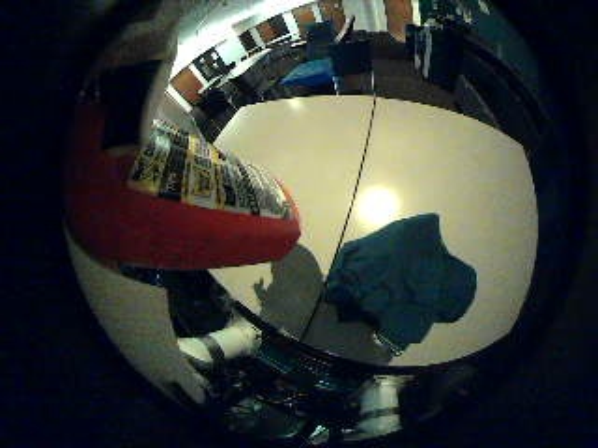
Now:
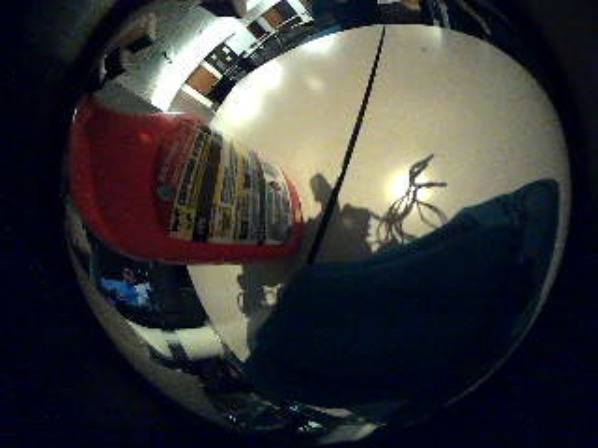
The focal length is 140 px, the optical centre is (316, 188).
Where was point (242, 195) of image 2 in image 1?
moved
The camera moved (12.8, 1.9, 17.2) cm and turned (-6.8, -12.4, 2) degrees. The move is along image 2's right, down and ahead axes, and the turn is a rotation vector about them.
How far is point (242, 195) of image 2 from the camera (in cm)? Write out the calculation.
Match in image 1: it moved, so can't triangulate
Depth by eye ≈ 8.1 cm
